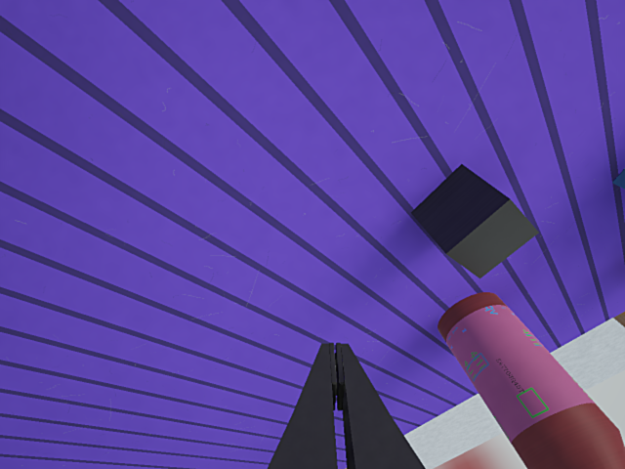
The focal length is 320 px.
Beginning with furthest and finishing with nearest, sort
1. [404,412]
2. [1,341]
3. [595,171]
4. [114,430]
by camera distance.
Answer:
[404,412], [114,430], [595,171], [1,341]

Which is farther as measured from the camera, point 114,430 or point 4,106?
point 114,430

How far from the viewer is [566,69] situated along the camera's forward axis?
16.8cm

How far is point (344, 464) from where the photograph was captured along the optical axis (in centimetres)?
49.0

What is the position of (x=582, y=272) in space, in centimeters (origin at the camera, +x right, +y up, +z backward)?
(25.8, -3.6, -30.2)

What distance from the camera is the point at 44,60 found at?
0.12 m

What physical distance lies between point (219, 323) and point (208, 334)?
0.044ft

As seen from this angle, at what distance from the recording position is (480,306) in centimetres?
27.1

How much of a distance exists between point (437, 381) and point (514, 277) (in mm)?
174

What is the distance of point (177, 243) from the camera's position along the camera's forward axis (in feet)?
0.58

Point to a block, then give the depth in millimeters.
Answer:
[474, 222], 168 millimeters

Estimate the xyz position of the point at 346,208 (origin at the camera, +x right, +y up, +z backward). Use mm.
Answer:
(20, 16, -190)

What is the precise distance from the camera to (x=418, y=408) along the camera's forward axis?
42.0 cm

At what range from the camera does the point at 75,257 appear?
6.60 inches

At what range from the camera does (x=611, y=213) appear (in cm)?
25.6

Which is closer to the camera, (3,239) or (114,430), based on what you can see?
(3,239)

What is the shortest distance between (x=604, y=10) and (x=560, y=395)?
225 millimetres

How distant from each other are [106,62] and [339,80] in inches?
3.70

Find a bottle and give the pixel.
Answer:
(528, 389)
